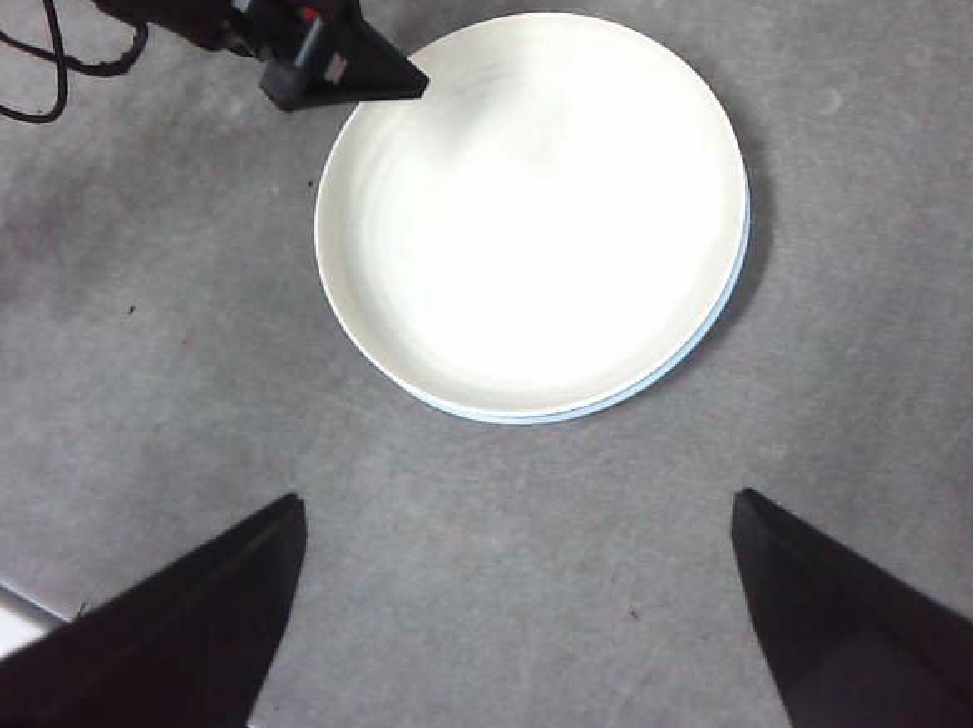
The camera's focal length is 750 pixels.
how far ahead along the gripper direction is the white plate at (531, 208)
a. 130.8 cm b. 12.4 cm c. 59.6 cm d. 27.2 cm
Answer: d.
